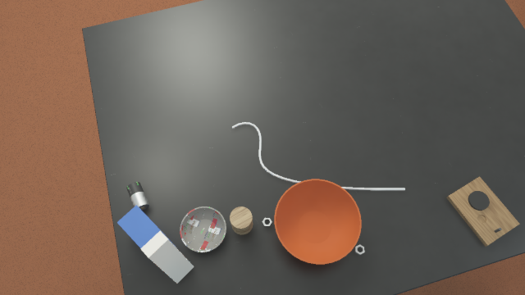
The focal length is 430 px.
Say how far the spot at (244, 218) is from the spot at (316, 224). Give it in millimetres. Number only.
170

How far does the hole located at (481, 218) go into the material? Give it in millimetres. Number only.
5

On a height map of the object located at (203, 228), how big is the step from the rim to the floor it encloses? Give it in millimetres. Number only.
25

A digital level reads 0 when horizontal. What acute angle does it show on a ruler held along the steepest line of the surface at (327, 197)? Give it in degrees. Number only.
48

